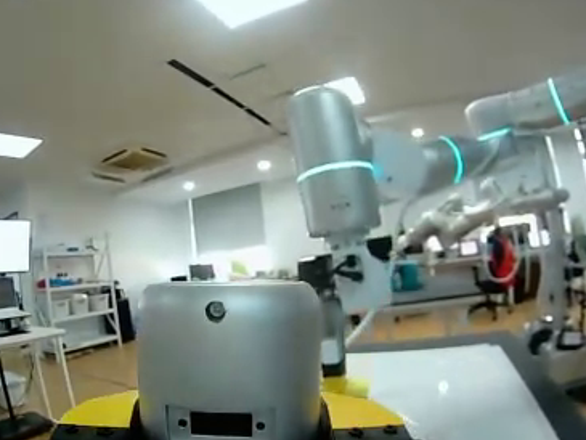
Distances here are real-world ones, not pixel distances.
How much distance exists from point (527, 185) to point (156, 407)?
2.40m

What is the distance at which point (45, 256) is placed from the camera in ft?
11.35

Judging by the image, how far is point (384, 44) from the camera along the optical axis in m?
2.55

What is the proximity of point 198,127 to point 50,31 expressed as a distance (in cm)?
217.4

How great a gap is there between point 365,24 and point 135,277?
15.875 feet

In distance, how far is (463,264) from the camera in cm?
452.6

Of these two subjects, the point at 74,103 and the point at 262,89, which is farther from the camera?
the point at 262,89

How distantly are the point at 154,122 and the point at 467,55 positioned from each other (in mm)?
3267

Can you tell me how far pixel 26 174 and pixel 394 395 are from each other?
4956 mm

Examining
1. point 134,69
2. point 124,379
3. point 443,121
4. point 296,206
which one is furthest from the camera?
point 296,206

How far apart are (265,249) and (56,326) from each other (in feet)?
11.09

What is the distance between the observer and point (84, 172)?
4.13 meters

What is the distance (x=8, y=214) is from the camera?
392.2 centimetres

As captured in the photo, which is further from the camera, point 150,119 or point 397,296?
point 150,119

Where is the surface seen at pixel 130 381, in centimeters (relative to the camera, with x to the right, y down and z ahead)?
(-151.3, 154.2, 271.3)

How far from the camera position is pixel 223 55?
8.067 ft

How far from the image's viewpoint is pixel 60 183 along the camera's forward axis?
13.955 feet

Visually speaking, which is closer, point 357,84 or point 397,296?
point 397,296

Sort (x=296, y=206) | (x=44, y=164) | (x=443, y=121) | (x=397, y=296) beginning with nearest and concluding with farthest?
(x=397, y=296)
(x=44, y=164)
(x=443, y=121)
(x=296, y=206)

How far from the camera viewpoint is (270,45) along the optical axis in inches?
96.40

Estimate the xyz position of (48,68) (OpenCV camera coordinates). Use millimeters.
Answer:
(-1784, -1232, 1917)

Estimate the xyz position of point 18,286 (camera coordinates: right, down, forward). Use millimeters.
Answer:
(-4105, 944, 3834)

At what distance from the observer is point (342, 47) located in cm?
257.5
